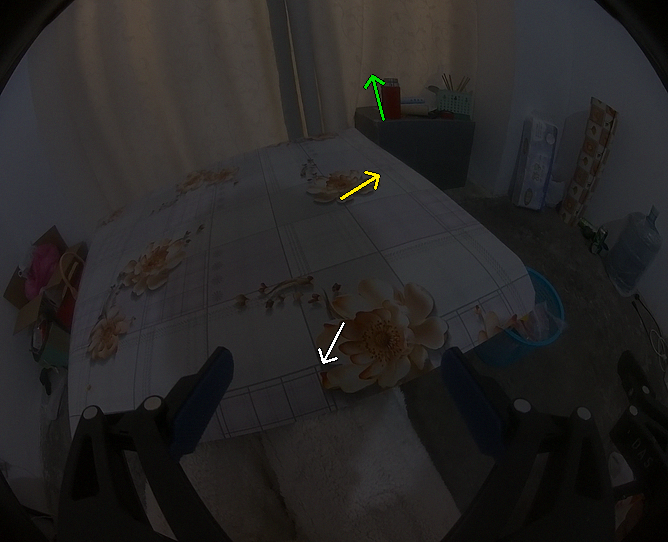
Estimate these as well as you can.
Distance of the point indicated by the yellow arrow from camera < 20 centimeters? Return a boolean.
false
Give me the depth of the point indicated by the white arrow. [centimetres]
20.1 centimeters
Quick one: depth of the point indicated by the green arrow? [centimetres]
94.2 centimeters
